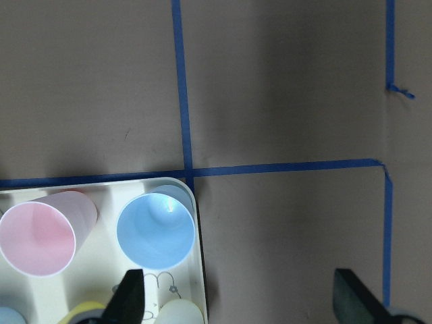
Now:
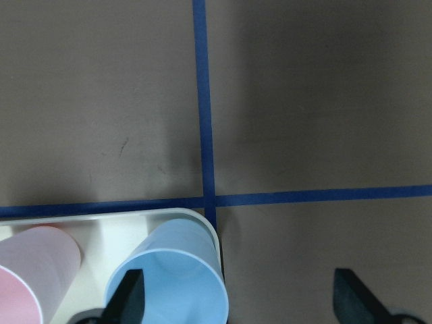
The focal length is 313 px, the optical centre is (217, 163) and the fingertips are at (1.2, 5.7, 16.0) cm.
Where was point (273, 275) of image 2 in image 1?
[237, 227]
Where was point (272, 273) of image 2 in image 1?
[236, 225]
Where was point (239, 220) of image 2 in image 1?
[210, 186]
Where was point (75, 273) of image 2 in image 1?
[93, 224]
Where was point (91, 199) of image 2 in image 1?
[104, 172]
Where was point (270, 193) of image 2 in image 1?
[232, 166]
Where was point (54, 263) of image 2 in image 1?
[81, 211]
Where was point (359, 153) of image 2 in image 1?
[296, 137]
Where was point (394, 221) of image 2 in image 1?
[324, 187]
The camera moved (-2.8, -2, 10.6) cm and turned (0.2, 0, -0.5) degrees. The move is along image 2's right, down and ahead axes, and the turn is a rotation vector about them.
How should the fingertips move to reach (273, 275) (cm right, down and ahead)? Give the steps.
Same point in image 1: (237, 227)
Lens distortion: small
Corrected for the turn = (237, 227) rotated by (-0.2, 0, 0.5) degrees = (236, 228)
Shift in y = 228 − 275 = -47 px
Pixels from centre = 228 − 163 = 65 px
Depth = (focal length × move down − pixels from centre × move ahead) ÷ shift = (313 × (-2) − 65 × 10.6) ÷ (-47) = (-626 − 689) ÷ (-47) = -1315 ÷ (-47) = 28.0 cm
Right of the camera = (x − centre x) × depth ÷ focal length = (273 − 217) × 28.0 ÷ 313 = 5.0 cm
Down from the camera = (y − centre y) × depth ÷ focal length = (275 − 163) × 28.0 ÷ 313 = 10.0 cm
From the fingertips = (right, down, depth) − fingertips = (5.0, 10.0, 28.0) − (1.2, 5.7, 16.0) = (3.8, 4.3, 12.0) cm
Would closing now pinch that exact spot? no
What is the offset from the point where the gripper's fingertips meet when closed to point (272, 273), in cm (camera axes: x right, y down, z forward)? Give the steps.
Same point in image 1: (236, 225)
Lens distortion: small
Corrected for the turn = (236, 225) rotated by (-0.2, 0, 0.5) degrees = (235, 226)
Shift in y = 226 − 273 = -47 px
Pixels from centre = 226 − 163 = 63 px
Depth = (focal length × move down − pixels from centre × move ahead) ÷ shift = (313 × (-2) − 63 × 10.6) ÷ (-47) = (-626 − 667.8) ÷ (-47) = -1293.8 ÷ (-47) = 27.5 cm
Right of the camera = (x − centre x) × depth ÷ focal length = (272 − 217) × 27.5 ÷ 313 = 4.8 cm
Down from the camera = (y − centre y) × depth ÷ focal length = (273 − 163) × 27.5 ÷ 313 = 9.7 cm
From the fingertips = (right, down, depth) − fingertips = (4.8, 9.7, 27.5) − (1.2, 5.7, 16.0) = (3.6, 4.0, 11.5) cm
Would closing now pinch that exact spot? no
